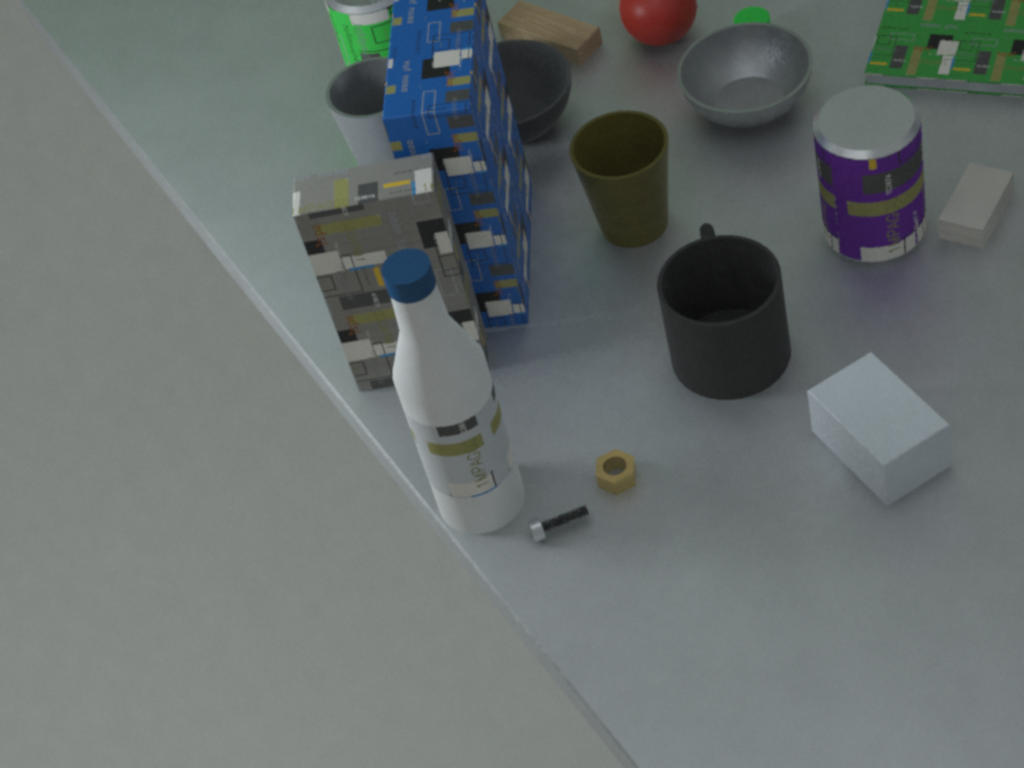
(1) What's the distance from my viewpoint to the box at <880, 428>, in cm? Round it. Leave out the unit.
Solution: 132
(2) What's the z-distance of the block at <551, 31> from the camera, in cm? Round it. Leave out the unit.
Solution: 168
(3) Between the nut at <611, 464> and the bowl at <745, 73>, which is at greater depth?
Solution: bowl
